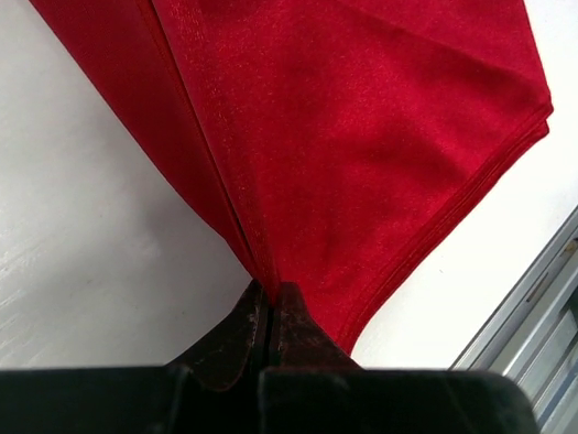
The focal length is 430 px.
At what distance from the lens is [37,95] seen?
12.6 centimetres

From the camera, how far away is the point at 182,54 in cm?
14.2

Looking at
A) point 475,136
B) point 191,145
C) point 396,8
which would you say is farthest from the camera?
point 475,136

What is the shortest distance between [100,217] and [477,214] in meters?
0.185

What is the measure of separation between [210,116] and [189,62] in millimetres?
18

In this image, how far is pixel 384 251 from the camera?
19.3 centimetres

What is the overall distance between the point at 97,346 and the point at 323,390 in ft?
0.415

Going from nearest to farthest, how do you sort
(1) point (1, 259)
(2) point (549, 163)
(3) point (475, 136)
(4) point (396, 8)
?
(1) point (1, 259) < (4) point (396, 8) < (3) point (475, 136) < (2) point (549, 163)

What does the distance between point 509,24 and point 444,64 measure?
0.183 ft

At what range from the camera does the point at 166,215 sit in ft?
0.479

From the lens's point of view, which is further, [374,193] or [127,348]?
[374,193]

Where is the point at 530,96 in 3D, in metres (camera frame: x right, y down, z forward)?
(0.134, -0.067, 0.240)

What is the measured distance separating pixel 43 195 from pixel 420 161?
0.153 metres

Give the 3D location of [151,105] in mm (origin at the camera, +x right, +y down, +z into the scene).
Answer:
(-44, -35, 139)

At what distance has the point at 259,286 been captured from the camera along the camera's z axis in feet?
0.441

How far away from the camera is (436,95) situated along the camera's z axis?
20.6 centimetres

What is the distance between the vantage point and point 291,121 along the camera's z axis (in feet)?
0.550

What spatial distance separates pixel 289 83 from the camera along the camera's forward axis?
6.54 inches

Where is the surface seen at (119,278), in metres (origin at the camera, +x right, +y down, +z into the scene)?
(-0.055, 0.020, 0.139)

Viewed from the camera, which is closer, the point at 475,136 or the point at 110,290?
the point at 110,290

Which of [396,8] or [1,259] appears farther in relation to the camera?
[396,8]

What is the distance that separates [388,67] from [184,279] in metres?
0.123

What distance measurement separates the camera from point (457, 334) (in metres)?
0.229
